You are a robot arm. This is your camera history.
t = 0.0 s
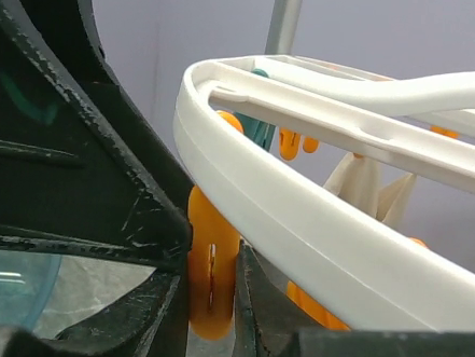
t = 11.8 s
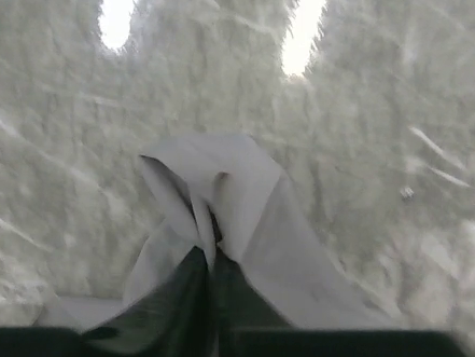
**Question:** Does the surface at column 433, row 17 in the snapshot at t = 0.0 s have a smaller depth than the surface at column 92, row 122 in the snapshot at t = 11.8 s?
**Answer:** No

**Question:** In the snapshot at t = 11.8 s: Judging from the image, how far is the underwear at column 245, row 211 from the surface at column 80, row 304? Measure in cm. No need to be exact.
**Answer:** 7

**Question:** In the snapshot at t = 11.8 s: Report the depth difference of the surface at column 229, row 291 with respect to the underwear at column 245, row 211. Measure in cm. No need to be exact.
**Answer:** -4

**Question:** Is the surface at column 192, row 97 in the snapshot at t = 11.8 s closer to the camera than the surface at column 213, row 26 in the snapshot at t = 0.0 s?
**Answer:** Yes

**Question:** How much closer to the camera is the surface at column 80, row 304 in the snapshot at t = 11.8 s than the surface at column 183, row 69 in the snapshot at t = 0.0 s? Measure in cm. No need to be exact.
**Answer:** 65

